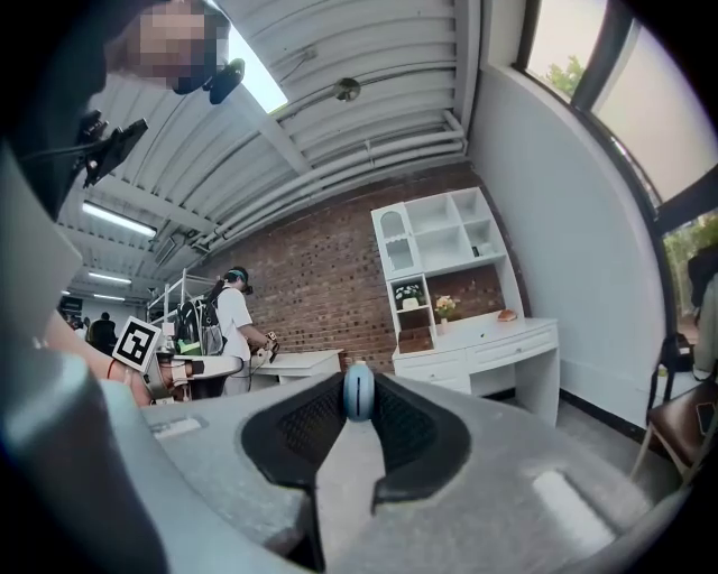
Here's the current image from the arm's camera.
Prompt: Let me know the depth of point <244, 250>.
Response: 2.31 metres.

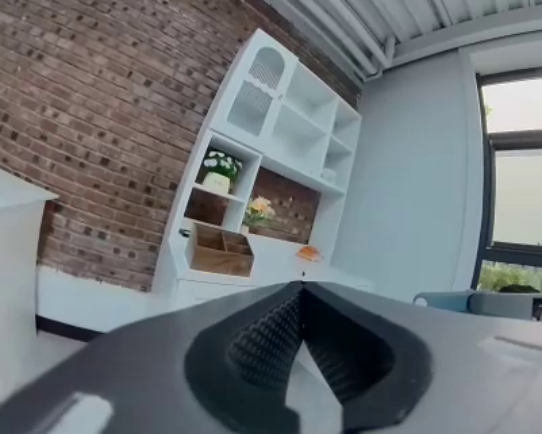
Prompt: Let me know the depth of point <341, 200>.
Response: 1.39 metres.

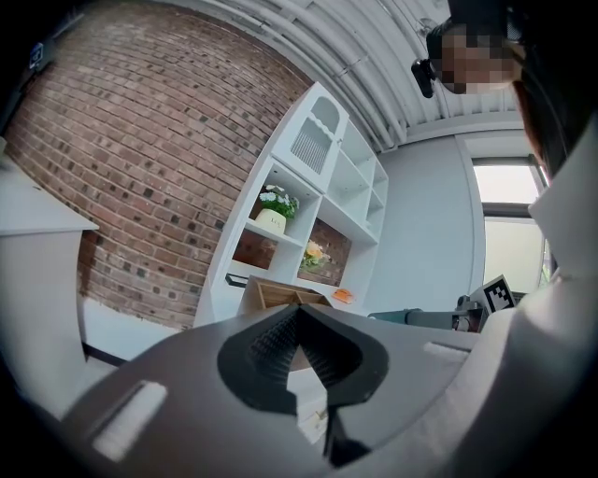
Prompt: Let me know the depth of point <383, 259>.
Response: 1.22 metres.

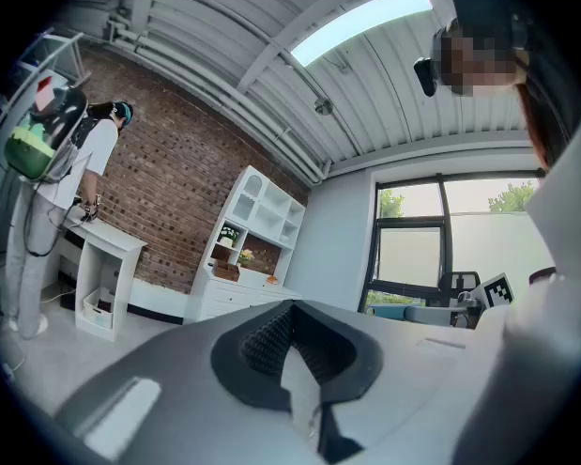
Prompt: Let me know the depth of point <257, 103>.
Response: 1.57 metres.

